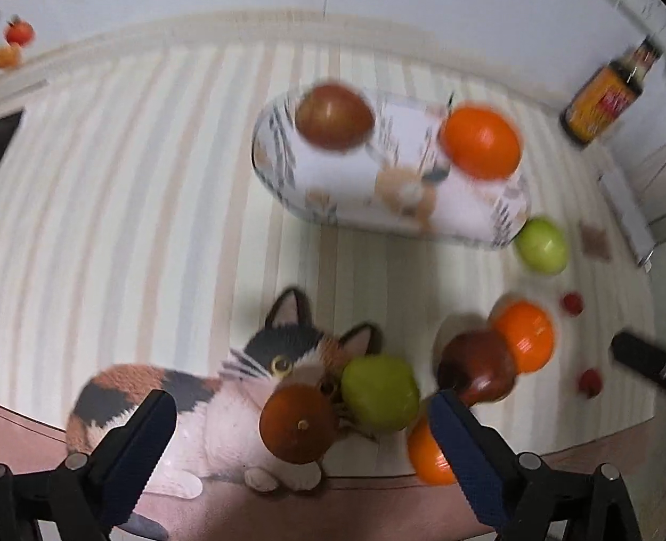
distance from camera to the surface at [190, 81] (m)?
Looks like 0.314 meters.
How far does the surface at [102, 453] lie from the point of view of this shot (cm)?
That's 5.9 centimeters.
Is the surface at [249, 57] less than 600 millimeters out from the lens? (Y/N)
Y
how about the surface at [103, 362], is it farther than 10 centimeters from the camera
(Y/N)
Y
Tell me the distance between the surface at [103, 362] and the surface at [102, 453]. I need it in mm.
It's about 207 millimeters.
